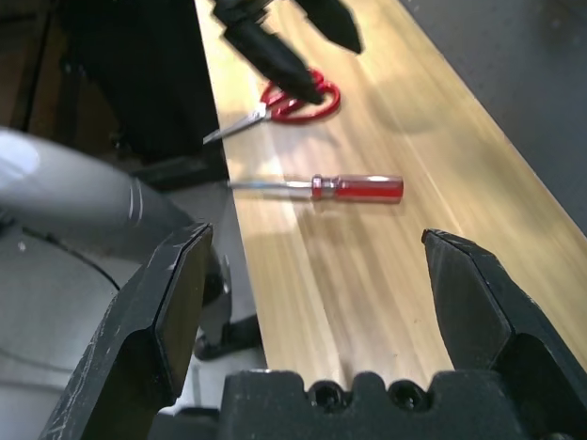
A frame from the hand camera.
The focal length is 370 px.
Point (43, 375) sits 89.0 cm from the camera.
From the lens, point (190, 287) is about 10.4 cm away.
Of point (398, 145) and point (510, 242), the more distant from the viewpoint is point (398, 145).
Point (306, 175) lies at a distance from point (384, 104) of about 13.6 cm.
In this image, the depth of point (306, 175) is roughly 37.3 cm.
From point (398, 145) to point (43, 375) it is 99.0 cm.
